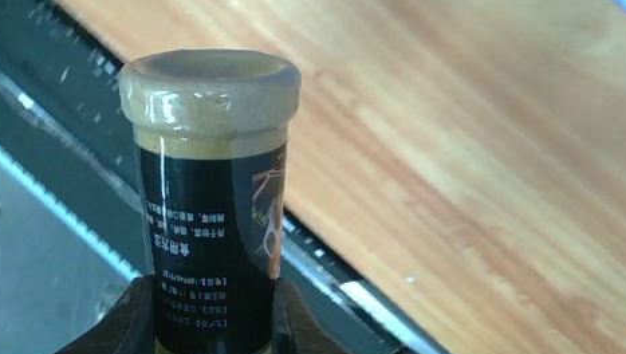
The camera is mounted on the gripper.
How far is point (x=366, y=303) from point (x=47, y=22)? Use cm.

26.2 cm

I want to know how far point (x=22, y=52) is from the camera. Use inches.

14.2 in

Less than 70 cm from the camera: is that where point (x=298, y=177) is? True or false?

True

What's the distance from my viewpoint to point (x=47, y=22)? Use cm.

34.5 cm

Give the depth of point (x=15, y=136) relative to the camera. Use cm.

38.8 cm

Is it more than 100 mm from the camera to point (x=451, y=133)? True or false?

True

